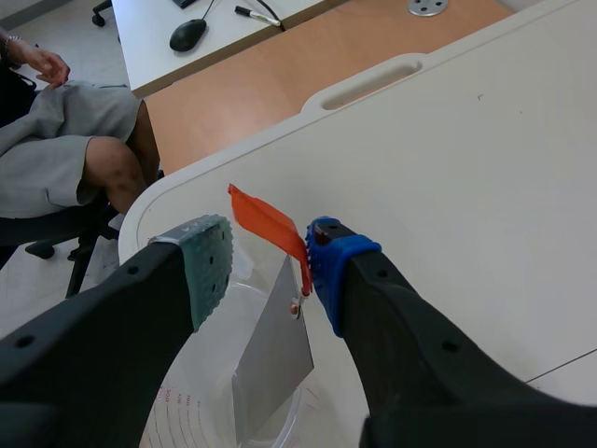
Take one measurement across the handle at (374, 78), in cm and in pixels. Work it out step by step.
Physical size ~ 12.9 cm
Opposite edges: (302, 112), (426, 55)
Size in the image = sqrt((426 - 302)**2 + (112 - 55)**2) = 136 px
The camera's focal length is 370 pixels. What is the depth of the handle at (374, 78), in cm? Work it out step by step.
Depth = focal length * physical size / size in the image = 370 * 12.9 / 136 = 35.1 cm
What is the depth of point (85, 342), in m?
0.06
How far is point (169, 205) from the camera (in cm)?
32.6
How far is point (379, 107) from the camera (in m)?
0.32
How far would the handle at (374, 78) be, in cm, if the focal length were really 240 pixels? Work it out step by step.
Depth = focal length * physical size / size in the image = 240 * 12.9 / 136 = 22.8 cm
